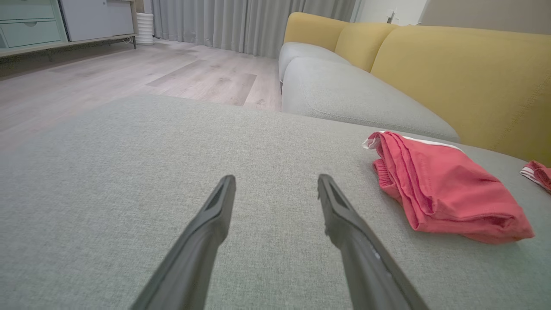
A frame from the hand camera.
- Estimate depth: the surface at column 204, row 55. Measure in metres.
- About 2.659 metres.
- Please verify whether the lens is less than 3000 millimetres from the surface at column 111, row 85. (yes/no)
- Yes.
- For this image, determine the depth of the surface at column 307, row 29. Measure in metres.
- About 2.464 metres.
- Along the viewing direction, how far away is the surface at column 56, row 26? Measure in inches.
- About 56.1 inches.
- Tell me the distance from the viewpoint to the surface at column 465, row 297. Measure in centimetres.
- About 17.3 centimetres.
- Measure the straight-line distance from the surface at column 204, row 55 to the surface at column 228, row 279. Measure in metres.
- About 3.033 metres.
